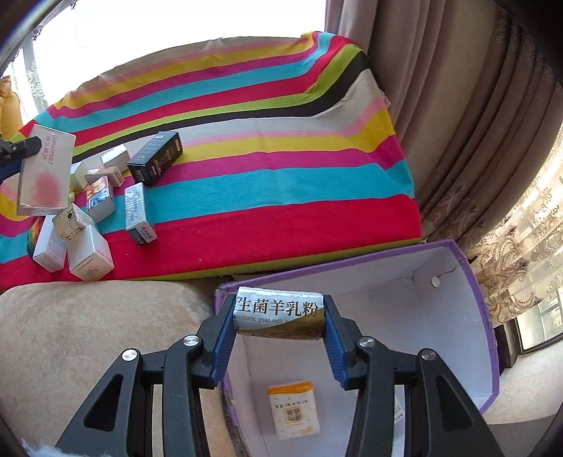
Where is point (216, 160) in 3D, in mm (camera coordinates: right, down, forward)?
(-85, -116, 282)

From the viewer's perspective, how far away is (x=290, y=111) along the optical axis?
15.06 inches

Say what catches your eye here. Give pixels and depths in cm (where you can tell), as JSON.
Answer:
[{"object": "beige cushion", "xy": [106, 334], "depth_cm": 11.0}, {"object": "open purple bin", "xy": [472, 281]}, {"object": "black box", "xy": [155, 162], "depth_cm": 23.9}]

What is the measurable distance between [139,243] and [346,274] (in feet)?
0.744

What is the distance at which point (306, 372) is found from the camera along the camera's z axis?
0.241 metres

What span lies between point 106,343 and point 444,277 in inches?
15.38

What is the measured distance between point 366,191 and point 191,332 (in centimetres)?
25.8

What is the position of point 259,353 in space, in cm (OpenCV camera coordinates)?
(-2.3, 14.2, 25.3)

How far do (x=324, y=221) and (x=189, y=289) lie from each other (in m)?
0.156

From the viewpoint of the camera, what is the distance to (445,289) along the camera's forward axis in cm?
24.4

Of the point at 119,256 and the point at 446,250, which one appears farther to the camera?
the point at 446,250

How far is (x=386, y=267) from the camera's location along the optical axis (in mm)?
242

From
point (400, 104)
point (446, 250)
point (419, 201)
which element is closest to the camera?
point (446, 250)

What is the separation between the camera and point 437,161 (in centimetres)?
66.6

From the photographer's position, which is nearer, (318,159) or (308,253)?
(308,253)

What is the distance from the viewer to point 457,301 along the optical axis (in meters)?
0.220

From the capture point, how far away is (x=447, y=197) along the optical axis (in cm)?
66.3

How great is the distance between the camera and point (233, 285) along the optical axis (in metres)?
0.184
